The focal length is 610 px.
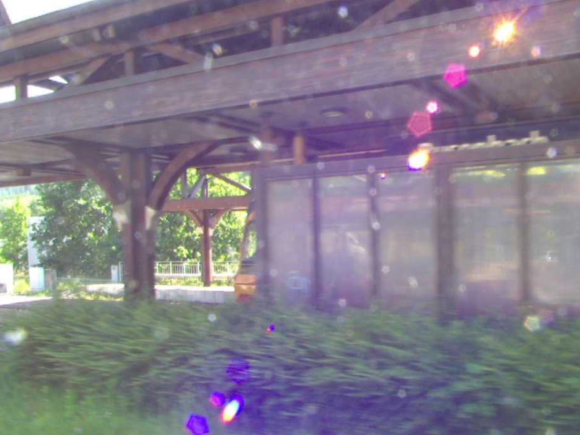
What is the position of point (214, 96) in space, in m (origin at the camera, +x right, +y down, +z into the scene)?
(-0.67, -1.06, 5.65)

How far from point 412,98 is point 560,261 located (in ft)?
6.46

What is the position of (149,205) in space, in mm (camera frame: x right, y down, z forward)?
(-1957, -160, 8702)

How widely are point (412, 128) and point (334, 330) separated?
3.18 m

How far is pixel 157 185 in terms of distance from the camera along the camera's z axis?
8.92 metres

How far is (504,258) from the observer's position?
4.78 metres

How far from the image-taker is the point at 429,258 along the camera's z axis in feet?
16.8

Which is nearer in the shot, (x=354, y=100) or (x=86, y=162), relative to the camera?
(x=354, y=100)

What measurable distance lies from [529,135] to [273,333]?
10.3ft

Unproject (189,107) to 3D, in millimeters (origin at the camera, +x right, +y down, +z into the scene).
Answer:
(-932, -980, 5820)

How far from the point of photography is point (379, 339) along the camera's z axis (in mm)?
4627

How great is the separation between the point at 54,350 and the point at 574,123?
5.96m

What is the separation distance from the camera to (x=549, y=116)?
6.62m

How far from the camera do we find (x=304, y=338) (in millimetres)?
4713

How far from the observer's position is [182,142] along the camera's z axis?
804 centimetres

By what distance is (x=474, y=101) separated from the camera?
238 inches

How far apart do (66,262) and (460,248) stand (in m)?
37.6

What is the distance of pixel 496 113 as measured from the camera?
614 cm

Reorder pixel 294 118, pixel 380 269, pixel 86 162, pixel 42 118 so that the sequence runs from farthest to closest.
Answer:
1. pixel 86 162
2. pixel 42 118
3. pixel 294 118
4. pixel 380 269

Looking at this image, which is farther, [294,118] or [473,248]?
[294,118]

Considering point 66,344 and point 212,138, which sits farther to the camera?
point 212,138

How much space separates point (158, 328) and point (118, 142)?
11.6 feet

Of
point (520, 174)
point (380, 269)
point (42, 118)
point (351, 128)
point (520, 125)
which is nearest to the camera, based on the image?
point (520, 174)
